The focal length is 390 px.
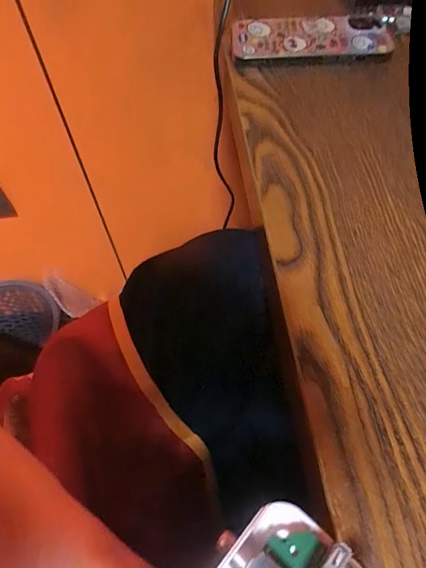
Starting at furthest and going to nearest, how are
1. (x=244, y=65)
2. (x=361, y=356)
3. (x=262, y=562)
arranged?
(x=244, y=65)
(x=361, y=356)
(x=262, y=562)

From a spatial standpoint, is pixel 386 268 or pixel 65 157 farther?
pixel 65 157

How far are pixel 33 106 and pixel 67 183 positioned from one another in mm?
211

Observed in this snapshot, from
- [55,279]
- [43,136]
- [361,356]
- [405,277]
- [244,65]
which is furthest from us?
[55,279]

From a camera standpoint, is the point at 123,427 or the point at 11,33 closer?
the point at 123,427

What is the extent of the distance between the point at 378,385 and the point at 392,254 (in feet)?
0.265

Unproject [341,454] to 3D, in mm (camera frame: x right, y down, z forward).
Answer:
(58, 76, 175)

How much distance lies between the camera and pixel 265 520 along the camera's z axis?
0.161 meters

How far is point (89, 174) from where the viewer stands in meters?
0.725

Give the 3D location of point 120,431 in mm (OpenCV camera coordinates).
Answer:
(-70, 111, 294)

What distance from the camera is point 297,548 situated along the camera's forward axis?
150 millimetres

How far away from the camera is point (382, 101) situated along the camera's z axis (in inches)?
12.00

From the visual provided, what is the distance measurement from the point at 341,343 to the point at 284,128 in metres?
0.171

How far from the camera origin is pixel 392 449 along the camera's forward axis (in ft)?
0.575

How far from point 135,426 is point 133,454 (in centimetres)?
2.4

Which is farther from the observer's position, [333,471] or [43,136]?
[43,136]

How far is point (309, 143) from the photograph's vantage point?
0.281m

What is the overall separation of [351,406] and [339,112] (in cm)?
22.6

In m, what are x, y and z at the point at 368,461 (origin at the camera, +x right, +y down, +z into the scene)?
(0.069, 0.079, 0.173)

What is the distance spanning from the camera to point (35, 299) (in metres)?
0.906

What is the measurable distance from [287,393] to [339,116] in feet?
0.714

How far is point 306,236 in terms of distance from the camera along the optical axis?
9.45 inches

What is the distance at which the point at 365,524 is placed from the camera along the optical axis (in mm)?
160
